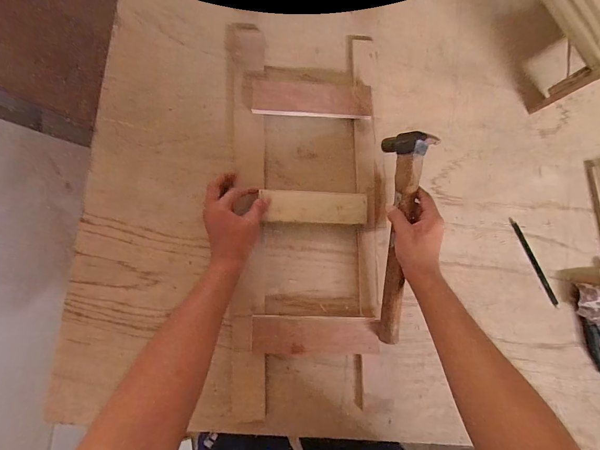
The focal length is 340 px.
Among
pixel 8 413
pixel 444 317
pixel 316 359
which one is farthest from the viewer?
pixel 8 413

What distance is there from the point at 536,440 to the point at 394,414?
248 millimetres

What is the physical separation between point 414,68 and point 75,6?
0.946 metres

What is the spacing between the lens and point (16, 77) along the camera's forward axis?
89.1 centimetres

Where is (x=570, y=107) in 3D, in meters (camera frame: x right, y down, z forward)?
(0.500, -0.218, 0.613)

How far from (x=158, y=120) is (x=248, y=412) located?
1.566 ft

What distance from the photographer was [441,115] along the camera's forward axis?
58.9 cm

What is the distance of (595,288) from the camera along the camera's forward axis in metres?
0.559

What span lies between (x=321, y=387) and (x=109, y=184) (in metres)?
0.454

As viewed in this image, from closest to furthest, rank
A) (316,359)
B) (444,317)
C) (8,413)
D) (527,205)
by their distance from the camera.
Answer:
(444,317)
(316,359)
(527,205)
(8,413)

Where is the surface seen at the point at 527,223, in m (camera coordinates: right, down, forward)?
(0.397, -0.003, 0.580)

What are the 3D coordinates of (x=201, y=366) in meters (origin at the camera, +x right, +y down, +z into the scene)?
(-0.106, 0.151, 0.362)

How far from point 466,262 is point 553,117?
12.75 inches

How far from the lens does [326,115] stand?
55.7 centimetres

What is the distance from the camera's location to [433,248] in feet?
1.439

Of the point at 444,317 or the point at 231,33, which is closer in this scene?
the point at 444,317

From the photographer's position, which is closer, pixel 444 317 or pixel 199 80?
pixel 444 317

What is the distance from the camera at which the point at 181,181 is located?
54.0 centimetres

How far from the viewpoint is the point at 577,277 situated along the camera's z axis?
570 mm

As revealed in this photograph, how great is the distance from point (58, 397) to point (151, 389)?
305 millimetres

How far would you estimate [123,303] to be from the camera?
51.2 centimetres

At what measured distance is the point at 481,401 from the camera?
35.2cm
